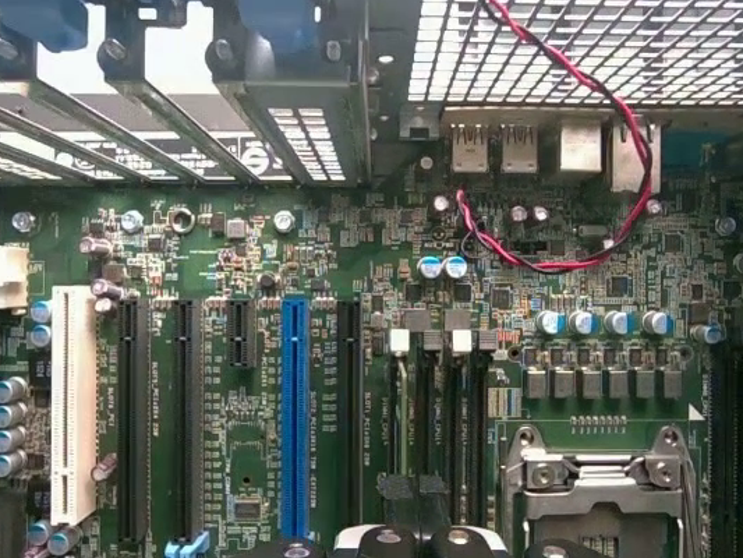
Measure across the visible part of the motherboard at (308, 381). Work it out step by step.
Physical span ~ 26.5 cm
Edges: (26, 390), (712, 370)
Span in the image = sqrt((712 - 26)**2 + (390 - 370)**2) = 686 px
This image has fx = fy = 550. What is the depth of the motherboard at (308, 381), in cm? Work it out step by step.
Depth = focal length * physical span / span in the image = 550 * 26.5 / 686 = 21.2 cm
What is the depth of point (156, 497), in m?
0.209
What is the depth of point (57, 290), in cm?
19.5
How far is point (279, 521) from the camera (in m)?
0.209
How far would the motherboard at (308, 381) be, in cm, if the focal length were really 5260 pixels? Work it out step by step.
Depth = focal length * physical span / span in the image = 5260 * 26.5 / 686 = 203.2 cm
